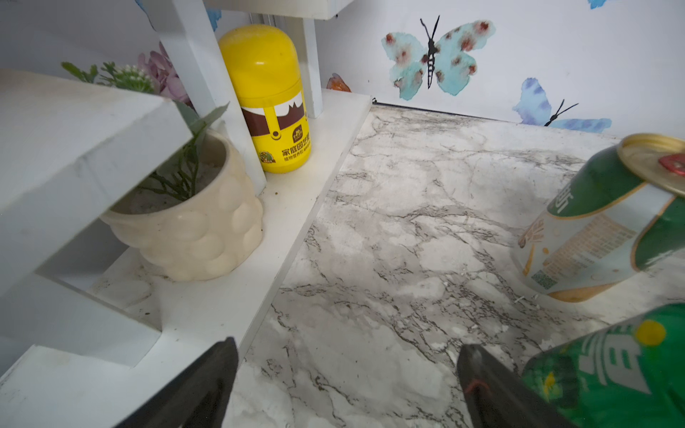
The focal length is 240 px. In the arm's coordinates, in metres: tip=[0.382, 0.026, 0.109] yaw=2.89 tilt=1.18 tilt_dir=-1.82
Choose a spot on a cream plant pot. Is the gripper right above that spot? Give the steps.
Cream plant pot: pixel (193, 230)
Spot straight below the gripper: (348, 391)
Error right in the image ≈ -0.100 m
Error up in the image ≈ 0.073 m
Image right, in the arm's axes = (cos(yaw), sin(yaw)) = (cos(2.89), sin(2.89)) = (-0.969, 0.249)
Image up, in the arm's axes = (-sin(yaw), cos(yaw)) = (-0.249, -0.969)
Move = error right · image right + error up · image up = -0.100 · (-0.969, 0.249) + 0.073 · (-0.249, -0.969) = (0.079, -0.096) m
New position = tip + move = (0.382, 0.026) + (0.079, -0.096) = (0.461, -0.070) m
Distance to move = √(0.079² + (-0.096)²) = 0.124 m
Lined up (within 0.02 m)? 0.124 ≥ 0.02, so no
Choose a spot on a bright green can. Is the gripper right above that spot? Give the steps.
Bright green can: pixel (611, 371)
Spot straight below the gripper: (348, 391)
Error right in the image ≈ 0.115 m
Error up in the image ≈ -0.005 m, ignoring height (the point only appears above the landing spot because of the viewpoint)
Image right, in the arm's axes = (cos(yaw), sin(yaw)) = (cos(2.89), sin(2.89)) = (-0.969, 0.249)
Image up, in the arm's axes = (-sin(yaw), cos(yaw)) = (-0.249, -0.969)
Move = error right · image right + error up · image up = 0.115 · (-0.969, 0.249) + (-0.005) · (-0.249, -0.969) = (-0.110, 0.033) m
New position = tip + move = (0.382, 0.026) + (-0.110, 0.033) = (0.272, 0.059) m
Distance to move = √((-0.110)² + 0.033²) = 0.115 m
Lined up (within 0.02 m)? 0.115 ≥ 0.02, so no
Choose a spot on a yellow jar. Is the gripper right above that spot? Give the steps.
Yellow jar: pixel (266, 100)
Spot straight below the gripper: (348, 391)
Error right in the image ≈ -0.069 m
Error up in the image ≈ 0.190 m
Image right, in the arm's axes = (cos(yaw), sin(yaw)) = (cos(2.89), sin(2.89)) = (-0.969, 0.249)
Image up, in the arm's axes = (-sin(yaw), cos(yaw)) = (-0.249, -0.969)
Move = error right · image right + error up · image up = -0.069 · (-0.969, 0.249) + 0.190 · (-0.249, -0.969) = (0.020, -0.201) m
New position = tip + move = (0.382, 0.026) + (0.020, -0.201) = (0.402, -0.175) m
Distance to move = √(0.020² + (-0.201)²) = 0.202 m
Lined up (within 0.02 m)? 0.202 ≥ 0.02, so no
